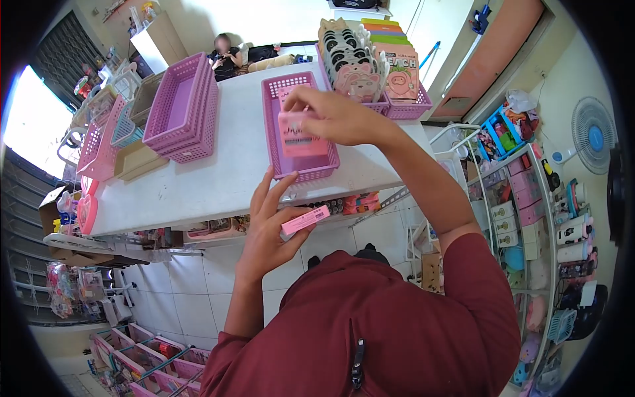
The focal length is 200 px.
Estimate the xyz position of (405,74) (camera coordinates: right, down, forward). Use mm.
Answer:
(222, -285, 390)

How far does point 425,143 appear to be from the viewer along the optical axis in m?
0.449

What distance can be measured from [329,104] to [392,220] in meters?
1.346

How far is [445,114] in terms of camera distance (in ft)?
4.948

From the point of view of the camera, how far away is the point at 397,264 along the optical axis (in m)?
1.355

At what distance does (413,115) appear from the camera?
1.398 ft

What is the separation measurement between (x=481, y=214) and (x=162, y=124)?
67.71 inches

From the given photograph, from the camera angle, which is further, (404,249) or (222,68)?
(222,68)

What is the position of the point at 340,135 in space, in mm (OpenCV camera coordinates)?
(36, -76, 256)

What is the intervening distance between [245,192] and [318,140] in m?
0.185

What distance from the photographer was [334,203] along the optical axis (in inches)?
31.05

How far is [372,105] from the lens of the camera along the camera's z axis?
1.280ft

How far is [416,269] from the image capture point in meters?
1.249

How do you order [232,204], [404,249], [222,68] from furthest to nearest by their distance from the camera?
[222,68] → [404,249] → [232,204]

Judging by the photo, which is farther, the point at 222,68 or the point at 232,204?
the point at 222,68

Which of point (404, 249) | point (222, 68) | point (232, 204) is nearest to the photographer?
point (232, 204)

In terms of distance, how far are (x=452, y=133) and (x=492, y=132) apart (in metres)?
0.464

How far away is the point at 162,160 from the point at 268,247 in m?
0.384

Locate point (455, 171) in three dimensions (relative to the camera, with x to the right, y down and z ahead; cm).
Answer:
(92.2, -14.7, 108.3)

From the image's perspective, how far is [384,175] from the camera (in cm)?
40.5

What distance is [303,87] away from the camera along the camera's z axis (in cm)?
26.5

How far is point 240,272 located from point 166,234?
66.4 centimetres
